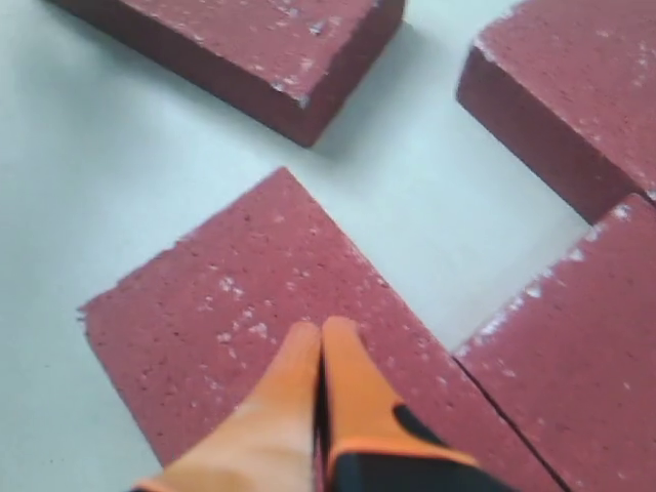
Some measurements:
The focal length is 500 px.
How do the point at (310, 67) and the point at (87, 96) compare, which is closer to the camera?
The point at (310, 67)
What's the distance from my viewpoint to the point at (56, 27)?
342 millimeters
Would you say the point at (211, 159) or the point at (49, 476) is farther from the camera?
The point at (211, 159)
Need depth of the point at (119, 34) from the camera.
327 millimeters
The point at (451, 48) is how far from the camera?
328 millimeters
